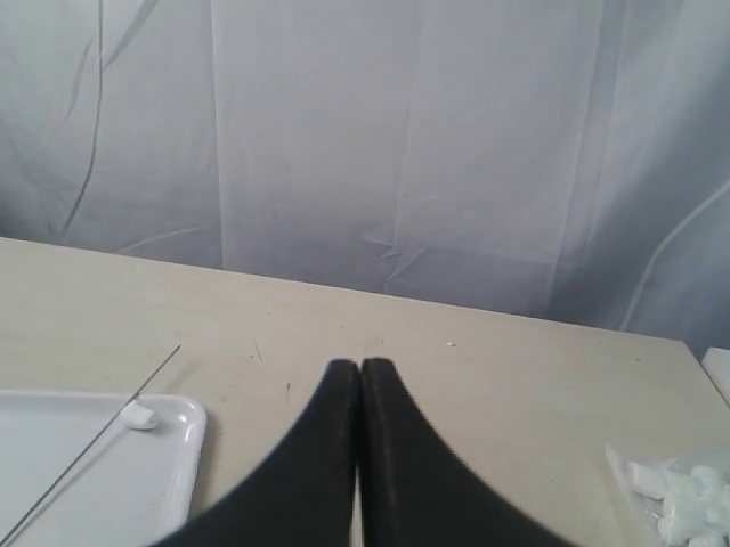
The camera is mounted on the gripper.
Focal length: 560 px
Operator: Please compute the straight-line distance between the surface at (270, 46) and the surface at (351, 327). Don't use digits.
Robot: three hundred fifty-eight millimetres
Operator: Distance from the surface at (275, 309) to the surface at (80, 190)? Don't use digits.
Robot: four hundred seventeen millimetres
Operator: How far back is the surface at (80, 190) relative to the surface at (562, 141), as seen by the camera? Don't use digits.
Robot: one hundred sixty-eight millimetres
Operator: Tell me how far into the scene the surface at (48, 487) sits, measured from the camera. Don't use digits.
Robot: four hundred eleven millimetres
